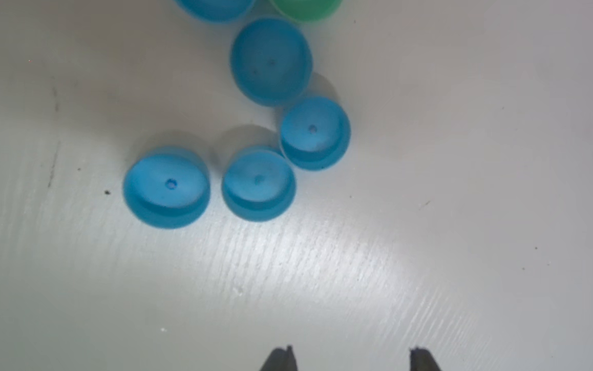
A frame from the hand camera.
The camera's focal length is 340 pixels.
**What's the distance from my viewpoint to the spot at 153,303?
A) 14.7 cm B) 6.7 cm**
A

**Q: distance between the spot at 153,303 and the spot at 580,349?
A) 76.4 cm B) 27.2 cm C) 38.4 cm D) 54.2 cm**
B

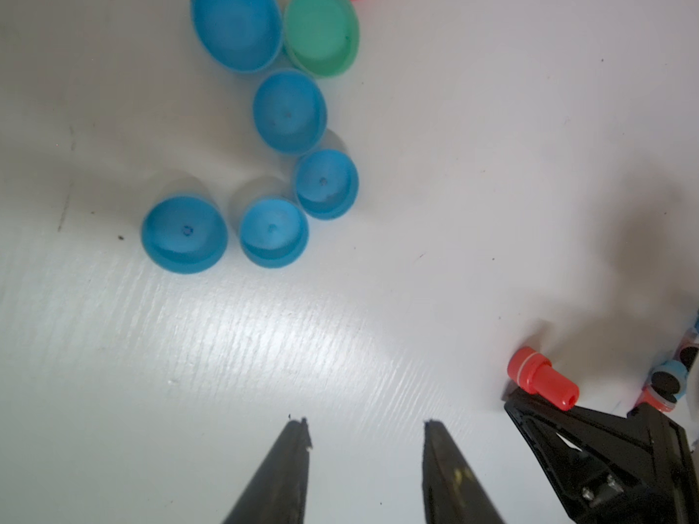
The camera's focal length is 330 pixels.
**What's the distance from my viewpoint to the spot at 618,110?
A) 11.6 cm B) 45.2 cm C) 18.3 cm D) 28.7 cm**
C

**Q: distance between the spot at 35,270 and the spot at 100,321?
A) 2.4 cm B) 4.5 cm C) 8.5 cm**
A

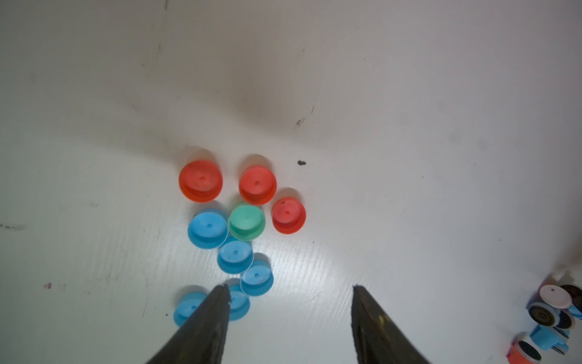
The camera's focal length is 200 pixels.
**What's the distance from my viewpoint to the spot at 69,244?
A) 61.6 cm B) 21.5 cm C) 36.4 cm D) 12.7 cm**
D

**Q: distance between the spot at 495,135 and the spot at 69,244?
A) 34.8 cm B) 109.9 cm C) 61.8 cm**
A

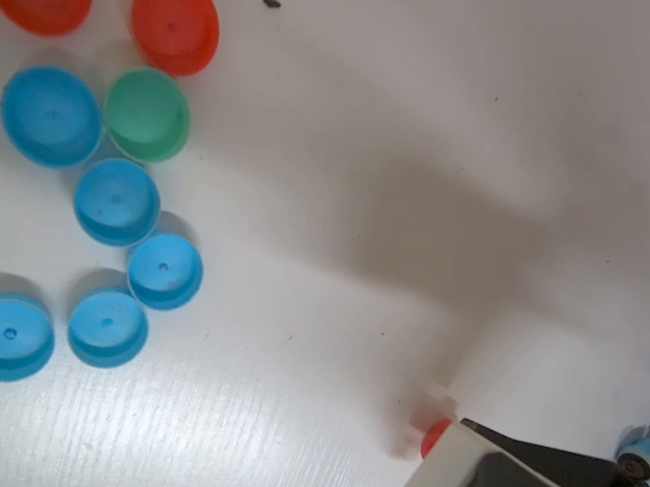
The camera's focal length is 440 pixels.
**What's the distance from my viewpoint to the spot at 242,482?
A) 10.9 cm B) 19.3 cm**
B

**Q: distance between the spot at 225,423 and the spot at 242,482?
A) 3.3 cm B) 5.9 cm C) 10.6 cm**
A

